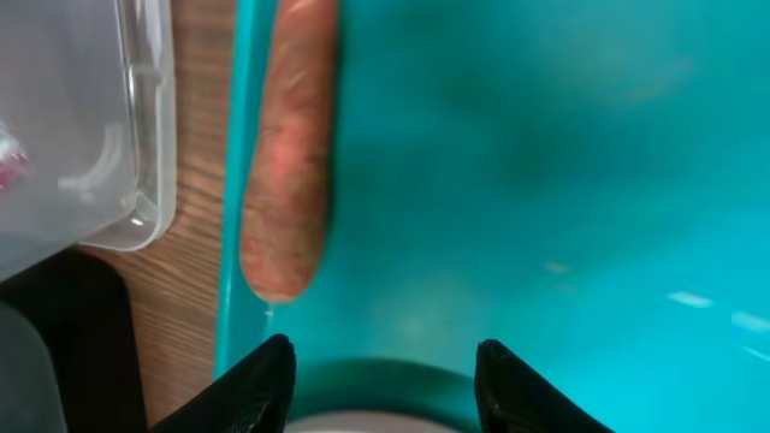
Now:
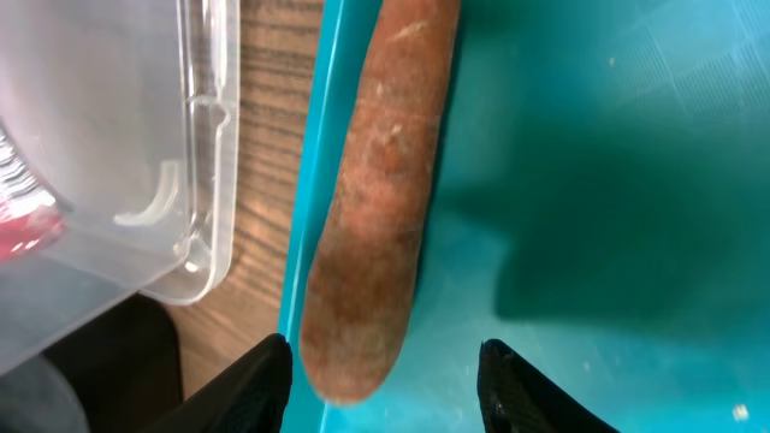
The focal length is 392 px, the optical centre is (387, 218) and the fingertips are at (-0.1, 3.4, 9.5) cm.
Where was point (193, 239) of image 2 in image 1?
[138, 196]
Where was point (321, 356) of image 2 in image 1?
[258, 260]
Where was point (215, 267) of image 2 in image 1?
[161, 219]
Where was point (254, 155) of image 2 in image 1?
[189, 116]
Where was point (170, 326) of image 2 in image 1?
[118, 282]
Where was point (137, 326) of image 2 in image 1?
[87, 280]
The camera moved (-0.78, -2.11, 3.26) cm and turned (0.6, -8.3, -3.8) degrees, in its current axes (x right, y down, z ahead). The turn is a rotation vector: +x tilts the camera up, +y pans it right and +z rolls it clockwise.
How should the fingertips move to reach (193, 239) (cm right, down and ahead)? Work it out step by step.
In image 1: (138, 196)
Lens distortion: small
With the camera's turn undone = (138, 196) rotated by (-0.6, 8.3, 3.8) degrees = (213, 188)
Disparity in y = 188 - 239 = -51 px
Pixels from centre = 188 - 218 = -30 px
Depth = (focal length * move down - pixels from centre * move ahead) / disparity = (392 * (-2.11) - (-30) * 3.26) / (-51) = (-827.12 - (-97.8)) / (-51) = -729.32 / (-51) = 14.3 cm
Right of the camera = (x - centre x) * depth / focal length = (193 - 387) * 14.3 / 392 = -7.1 cm
Down from the camera = (y - centre y) * depth / focal length = (239 - 218) * 14.3 / 392 = 0.8 cm
Offset = (right, down, depth) - fingertips = (-7.1, 0.8, 14.3) - (-0.1, 3.4, 9.5) = (-7.0, -2.6, 4.8) cm
Between the fingers? no
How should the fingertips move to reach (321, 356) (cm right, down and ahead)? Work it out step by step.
In image 1: (258, 260)
Lens distortion: small
With the camera's turn undone = (258, 260) rotated by (-0.6, 8.3, 3.8) degrees = (316, 256)
Disparity in y = 256 - 356 = -100 px
Pixels from centre = 256 - 218 = 38 px
Depth = (focal length * move down - pixels from centre * move ahead) / disparity = (392 * (-2.11) - 38 * 3.26) / (-100) = (-827.12 - 123.88) / (-100) = -951 / (-100) = 9.5 cm
Right of the camera = (x - centre x) * depth / focal length = (321 - 387) * 9.5 / 392 = -1.6 cm
Down from the camera = (y - centre y) * depth / focal length = (356 - 218) * 9.5 / 392 = 3.3 cm
Offset = (right, down, depth) - fingertips = (-1.6, 3.3, 9.5) - (-0.1, 3.4, 9.5) = (-1.5, -0.1, 0.0) cm
Between the fingers? yes
